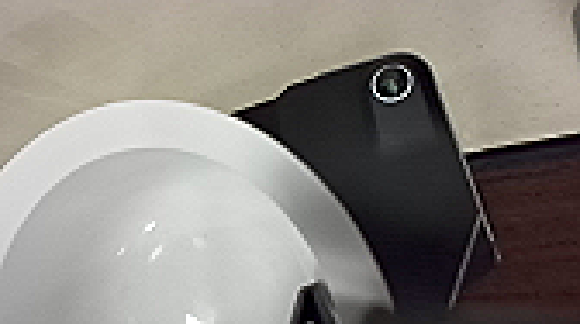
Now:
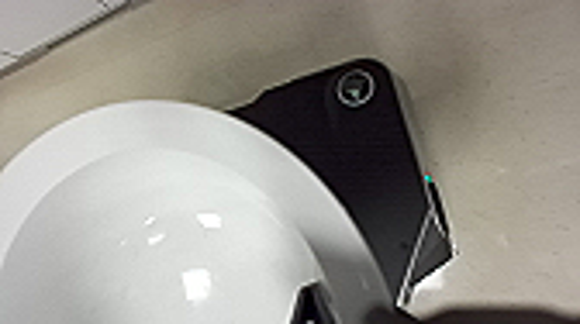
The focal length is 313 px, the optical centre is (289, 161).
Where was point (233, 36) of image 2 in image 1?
[242, 33]
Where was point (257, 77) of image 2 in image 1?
[267, 76]
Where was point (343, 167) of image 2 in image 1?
[379, 168]
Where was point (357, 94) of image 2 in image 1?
[393, 90]
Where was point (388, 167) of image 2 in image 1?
[430, 169]
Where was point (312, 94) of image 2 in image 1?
[342, 90]
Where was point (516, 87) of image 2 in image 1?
[543, 92]
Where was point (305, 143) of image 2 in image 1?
[335, 141]
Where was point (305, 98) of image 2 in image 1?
[334, 93]
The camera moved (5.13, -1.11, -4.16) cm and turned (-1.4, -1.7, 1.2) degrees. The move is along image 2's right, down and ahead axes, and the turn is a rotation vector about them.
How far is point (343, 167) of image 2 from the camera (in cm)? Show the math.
Same point in image 1: (379, 168)
Lens distortion: small
Corrected for the turn = (379, 168) rotated by (1.4, 1.7, -1.2) degrees = (389, 158)
Shift in x = 389 - 343 = 46 px
Pixels from centre = 389 - 289 = 100 px
Depth = (focal length · move right - pixels from centre · move ahead) / shift = (313 · 5.13 - 100 · (-4.16)) / 46 = (1605.69 - (-416)) / 46 = 2021.69 / 46 = 43.9 cm
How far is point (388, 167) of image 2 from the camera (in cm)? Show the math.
Same point in image 1: (430, 169)
Lens distortion: small
Corrected for the turn = (430, 169) rotated by (1.4, 1.7, -1.2) degrees = (441, 158)
Shift in x = 441 - 388 = 53 px
Pixels from centre = 441 - 289 = 152 px
Depth = (focal length · move right - pixels from centre · move ahead) / shift = (313 · 5.13 - 152 · (-4.16)) / 53 = (1605.69 - (-632.32)) / 53 = 2238.01 / 53 = 42.2 cm
